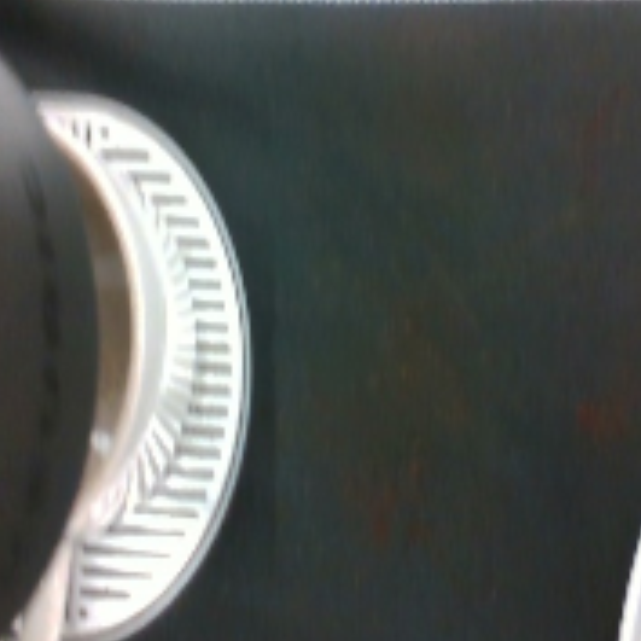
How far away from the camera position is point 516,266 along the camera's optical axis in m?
0.391

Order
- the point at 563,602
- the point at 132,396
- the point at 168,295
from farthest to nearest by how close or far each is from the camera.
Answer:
the point at 563,602
the point at 168,295
the point at 132,396

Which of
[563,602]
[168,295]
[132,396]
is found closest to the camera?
[132,396]

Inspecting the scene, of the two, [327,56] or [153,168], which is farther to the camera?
[327,56]

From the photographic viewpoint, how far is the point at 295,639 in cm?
38.5

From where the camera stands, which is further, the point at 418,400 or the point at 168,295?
the point at 418,400

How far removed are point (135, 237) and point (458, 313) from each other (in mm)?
155

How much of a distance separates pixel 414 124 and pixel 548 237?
68 mm

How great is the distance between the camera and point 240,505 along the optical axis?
38.7cm

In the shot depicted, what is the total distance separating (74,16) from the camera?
15.57 inches

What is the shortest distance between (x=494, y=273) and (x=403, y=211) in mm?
44

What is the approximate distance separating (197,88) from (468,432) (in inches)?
6.17

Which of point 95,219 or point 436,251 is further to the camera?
point 436,251

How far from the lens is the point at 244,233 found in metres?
0.392

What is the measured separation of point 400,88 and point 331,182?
4.2 centimetres

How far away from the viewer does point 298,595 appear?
1.265 ft

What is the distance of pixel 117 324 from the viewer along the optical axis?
28.7cm

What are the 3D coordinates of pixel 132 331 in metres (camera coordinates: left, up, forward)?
(0.060, -0.002, 0.283)

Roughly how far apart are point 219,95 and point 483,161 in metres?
0.119

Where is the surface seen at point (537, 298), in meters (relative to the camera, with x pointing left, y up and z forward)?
(-0.095, 0.006, 0.390)

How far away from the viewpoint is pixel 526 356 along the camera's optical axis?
1.276 ft

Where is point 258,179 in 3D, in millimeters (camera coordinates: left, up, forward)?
(27, 42, 393)

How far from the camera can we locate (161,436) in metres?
0.349
